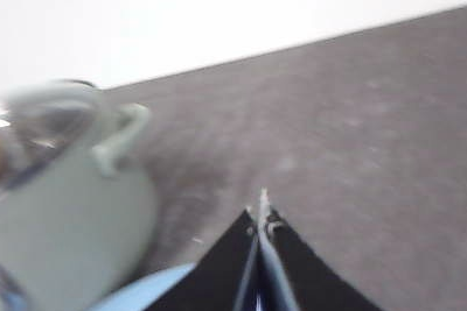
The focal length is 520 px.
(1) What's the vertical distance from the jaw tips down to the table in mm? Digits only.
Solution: 190
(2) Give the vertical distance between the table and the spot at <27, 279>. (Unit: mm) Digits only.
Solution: 77
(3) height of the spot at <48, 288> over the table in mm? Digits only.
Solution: 63
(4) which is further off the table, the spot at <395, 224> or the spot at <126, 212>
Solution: spot at <126, 212>
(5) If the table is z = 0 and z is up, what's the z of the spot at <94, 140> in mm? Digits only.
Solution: 127
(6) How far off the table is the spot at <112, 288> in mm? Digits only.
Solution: 26
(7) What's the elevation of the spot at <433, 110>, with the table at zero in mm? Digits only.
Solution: 0
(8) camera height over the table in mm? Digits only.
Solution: 268
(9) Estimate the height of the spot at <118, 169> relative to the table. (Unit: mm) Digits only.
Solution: 98
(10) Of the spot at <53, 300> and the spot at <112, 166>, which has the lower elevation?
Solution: spot at <53, 300>
